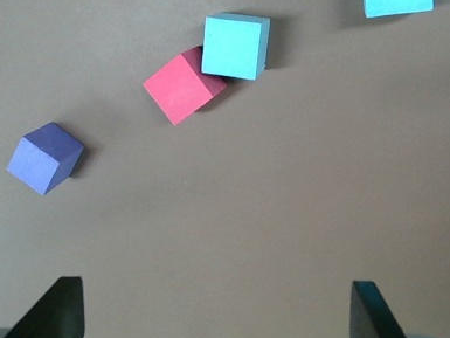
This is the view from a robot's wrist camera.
Operator: Is the pink block seen at (179, 87) leftward or rightward of the gripper?
Robot: From what I can see, left.
Operator: Please tell me how far I should go up or down in the end effector's frame to center on the pink block seen at (179, 87).
Robot: Looks like 8.2 cm up.
Operator: From the tips of the fingers, how far forward along the approach axis is the light blue block seen at (236, 39)?
Robot: Roughly 31.5 cm ahead of the tips.
